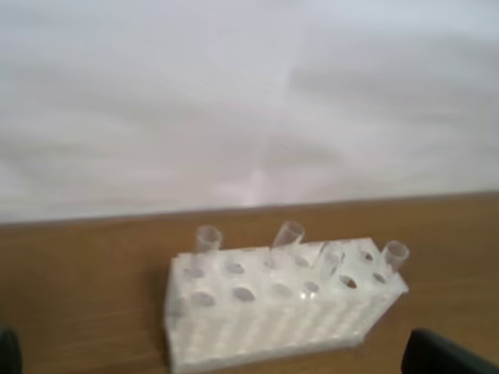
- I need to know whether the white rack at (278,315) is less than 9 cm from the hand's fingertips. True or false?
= false
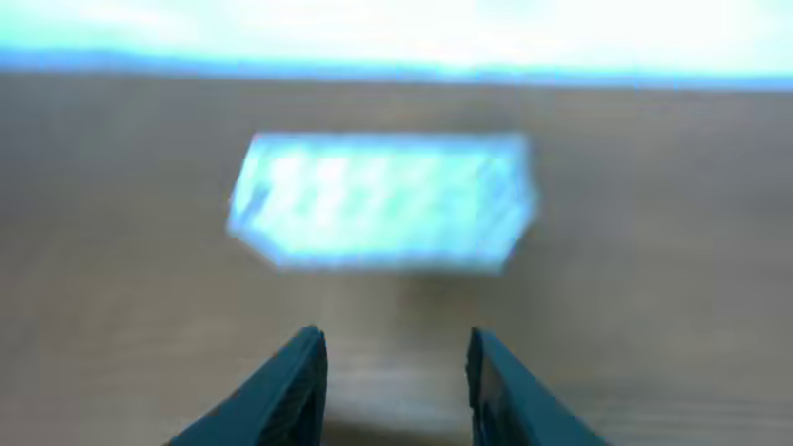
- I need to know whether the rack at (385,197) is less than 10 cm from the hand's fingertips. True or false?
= false
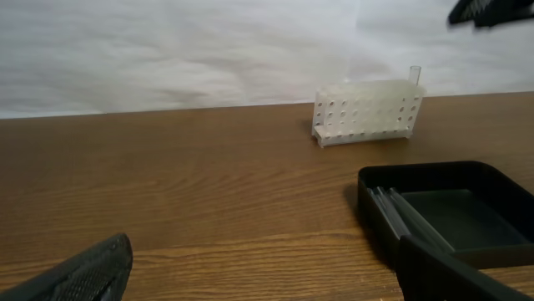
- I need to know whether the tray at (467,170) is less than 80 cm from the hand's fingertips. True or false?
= true
